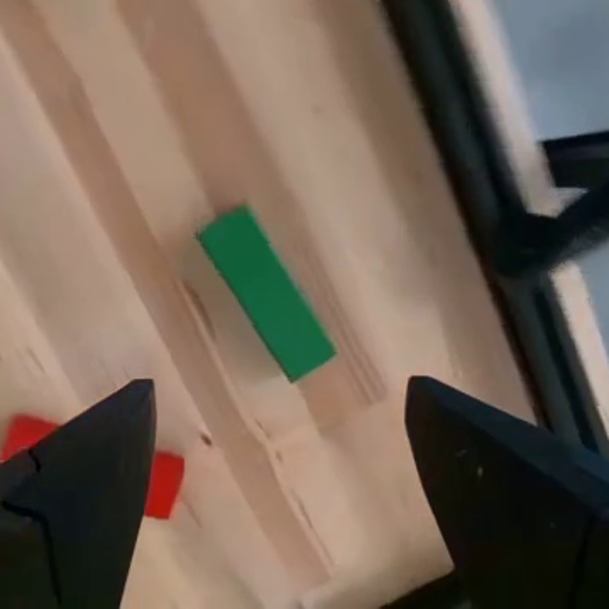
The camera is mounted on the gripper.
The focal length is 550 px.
Question: depth from camera for the green block at (266, 293)
In inches, please.
Answer: 9.0 in

Question: Is my end effector aligned on the green block at (266, 293) inside 1.3 in?
Answer: Yes

